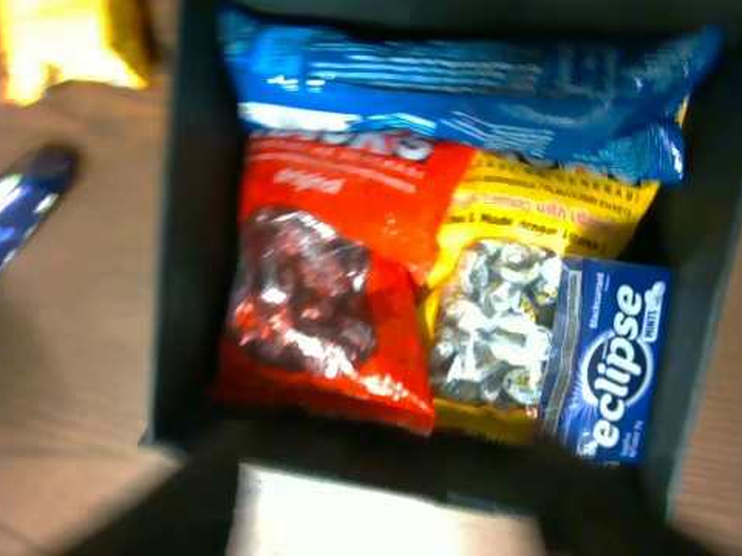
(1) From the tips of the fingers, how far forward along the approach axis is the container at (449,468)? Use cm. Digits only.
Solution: 7.9
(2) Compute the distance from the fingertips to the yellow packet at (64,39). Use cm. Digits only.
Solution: 23.6
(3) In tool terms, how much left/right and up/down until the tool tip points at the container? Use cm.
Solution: right 2.7; down 8.3
